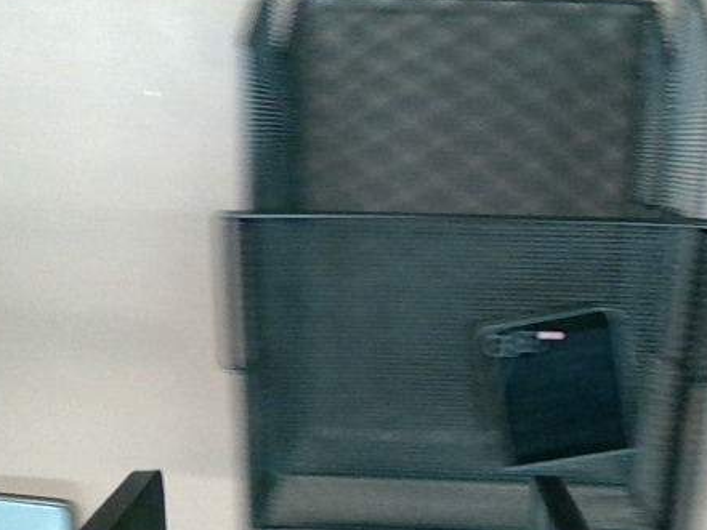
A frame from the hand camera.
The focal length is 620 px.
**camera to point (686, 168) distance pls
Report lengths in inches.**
Somewhere near 13.4 in.

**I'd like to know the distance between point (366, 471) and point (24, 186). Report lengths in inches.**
About 13.0 in, straight-line.

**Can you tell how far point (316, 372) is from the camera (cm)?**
Maybe 47.2 cm.

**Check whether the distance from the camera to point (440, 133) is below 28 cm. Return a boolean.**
false

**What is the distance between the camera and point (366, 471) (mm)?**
437 mm, roughly.

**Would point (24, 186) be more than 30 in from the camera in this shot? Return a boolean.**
false

